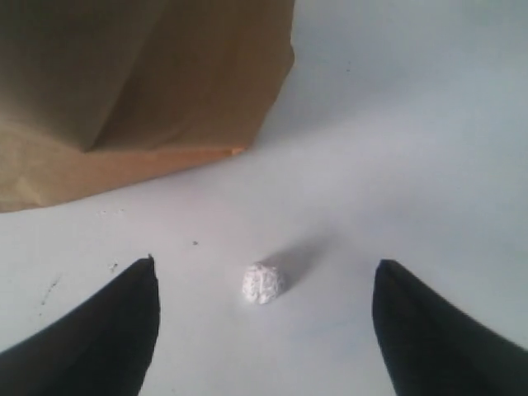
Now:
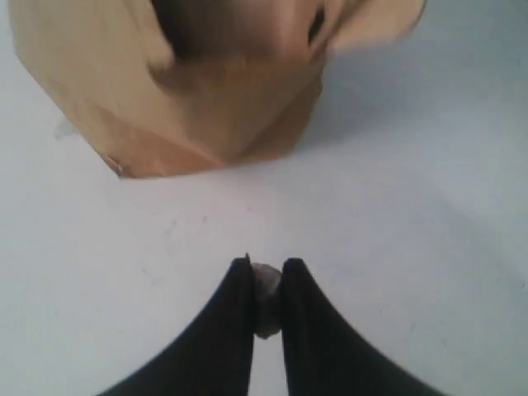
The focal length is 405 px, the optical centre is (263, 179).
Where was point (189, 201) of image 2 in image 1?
[83, 243]
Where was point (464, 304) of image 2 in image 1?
out of view
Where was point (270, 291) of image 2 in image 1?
moved
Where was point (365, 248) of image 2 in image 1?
hidden
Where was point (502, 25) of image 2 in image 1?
out of view
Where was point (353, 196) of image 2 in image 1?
[356, 203]
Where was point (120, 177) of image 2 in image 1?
out of view
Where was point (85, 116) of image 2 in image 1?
out of view
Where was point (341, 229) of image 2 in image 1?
[346, 259]
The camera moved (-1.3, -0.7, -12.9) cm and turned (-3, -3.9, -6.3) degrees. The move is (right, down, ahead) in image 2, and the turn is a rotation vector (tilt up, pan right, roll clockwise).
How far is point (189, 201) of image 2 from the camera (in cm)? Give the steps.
Match in image 1: (83, 243)
Lens distortion: small
Corrected for the turn = (83, 243) rotated by (3, 3.9, 6.3) degrees = (111, 202)
Shift in x = 111 - 189 = -78 px
Pixels from centre = 111 - 263 = -152 px
Depth = (focal length * move right - pixels from centre * move ahead) / shift = (405 * (-1.3) - (-152) * (-12.9)) / (-78) = (-526.5 - 1960.8) / (-78) = -2487.3 / (-78) = 31.9 cm
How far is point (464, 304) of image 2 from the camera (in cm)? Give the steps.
Match in image 1: out of view, so can't triangulate
Estimated depth ~ 31.4 cm
